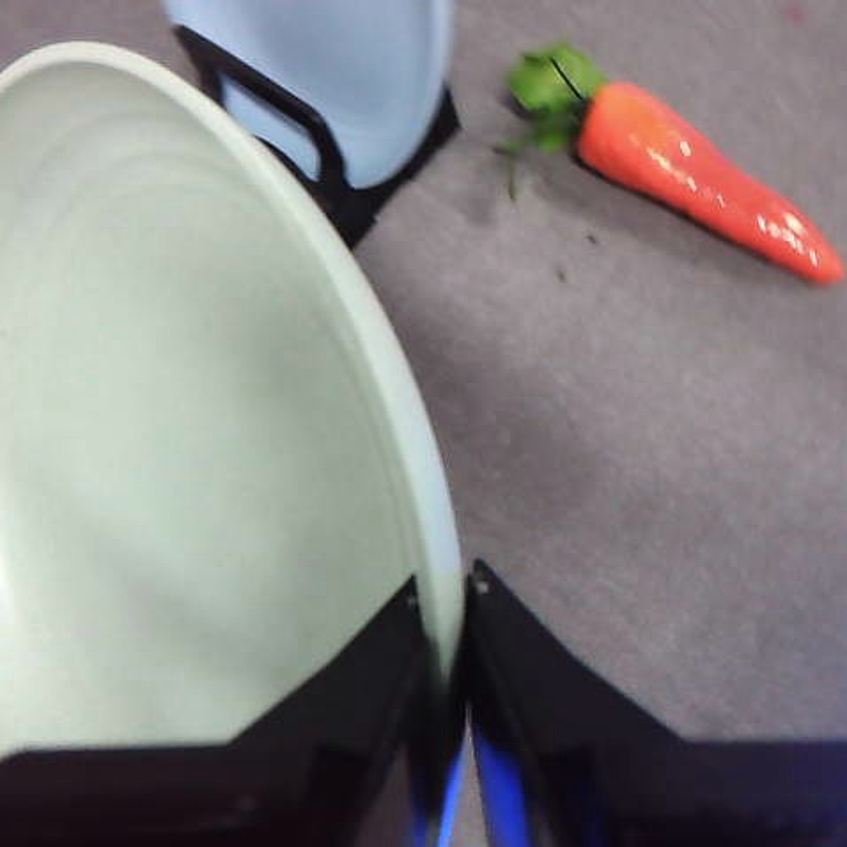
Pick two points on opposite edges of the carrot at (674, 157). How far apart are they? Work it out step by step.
Real size ≈ 15.5 cm
Opposite edges: (510, 87), (799, 210)
Apparent size = sqrt((799 - 510)^2 + (210 - 87)^2) = 314 px
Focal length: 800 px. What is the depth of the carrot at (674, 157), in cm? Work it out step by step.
Distance = focal length * real size / apparent size = 800 * 15.5 / 314 = 39.5 cm
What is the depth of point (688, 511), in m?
0.351
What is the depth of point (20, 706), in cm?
20.4
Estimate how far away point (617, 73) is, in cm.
43.0
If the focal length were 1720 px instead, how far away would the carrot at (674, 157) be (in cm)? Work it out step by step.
Distance = focal length * real size / apparent size = 1720 * 15.5 / 314 = 84.9 cm
